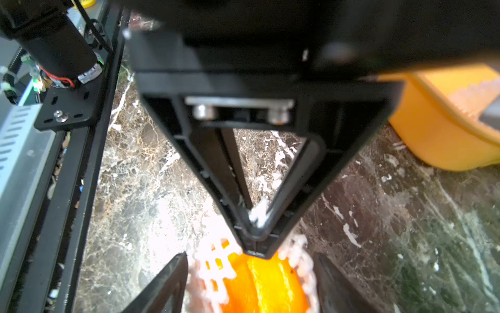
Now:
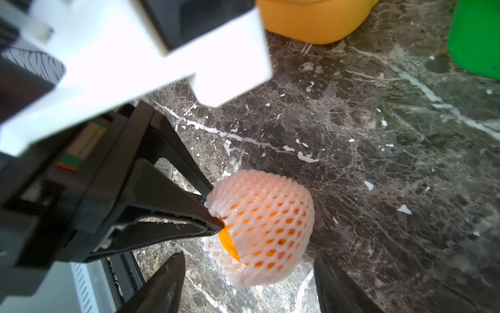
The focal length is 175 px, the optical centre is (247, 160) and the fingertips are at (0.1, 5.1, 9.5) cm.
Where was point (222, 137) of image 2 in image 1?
[279, 145]
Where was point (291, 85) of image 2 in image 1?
[370, 161]
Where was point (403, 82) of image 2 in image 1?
[467, 247]
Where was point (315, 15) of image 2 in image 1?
[439, 133]
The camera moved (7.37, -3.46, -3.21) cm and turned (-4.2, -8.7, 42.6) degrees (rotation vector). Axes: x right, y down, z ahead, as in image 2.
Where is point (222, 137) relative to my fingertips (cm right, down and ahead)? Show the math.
Same point in image 1: (279, 145)
Lens distortion: small
With the camera's turn undone = (279, 145) rotated by (4.2, 8.7, -42.6) degrees = (281, 104)
Disparity in x = 281 - 222 = 59 px
Pixels from centre = 281 - 247 = 34 px
Depth = (focal length × move right - pixels from centre × move ahead) / disparity = (175 × 7.37 - 34 × (-3.21)) / 59 = (1289.75 - (-109.14)) / 59 = 1398.89 / 59 = 23.7 cm
Right of the camera = (x - centre x) × depth / focal length = (222 - 247) × 23.7 / 175 = -3.4 cm
Down from the camera = (y - centre y) × depth / focal length = (137 - 160) × 23.7 / 175 = -3.1 cm
From the fingertips = (right, down, depth) - fingertips = (-3.4, -3.1, 23.7) - (0.1, 5.1, 9.5) = (-3.5, -8.2, 14.2) cm
If I closed now, would that point be between the fingertips? no
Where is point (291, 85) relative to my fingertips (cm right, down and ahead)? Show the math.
Same point in image 1: (370, 161)
Lens distortion: small
With the camera's turn undone = (370, 161) rotated by (4.2, 8.7, -42.6) degrees = (373, 42)
Disparity in x = 373 - 291 = 82 px
Pixels from centre = 373 - 247 = 126 px
Depth = (focal length × move right - pixels from centre × move ahead) / disparity = (175 × 7.37 - 126 × (-3.21)) / 82 = (1289.75 - (-404.46)) / 82 = 1694.21 / 82 = 20.7 cm
Right of the camera ≈ 5.1 cm
Down from the camera ≈ -8.3 cm
From the fingertips = (right, down, depth) - fingertips = (5.1, -8.3, 20.7) - (0.1, 5.1, 9.5) = (5.0, -13.4, 11.2) cm
If I closed now, would that point be between the fingertips? no
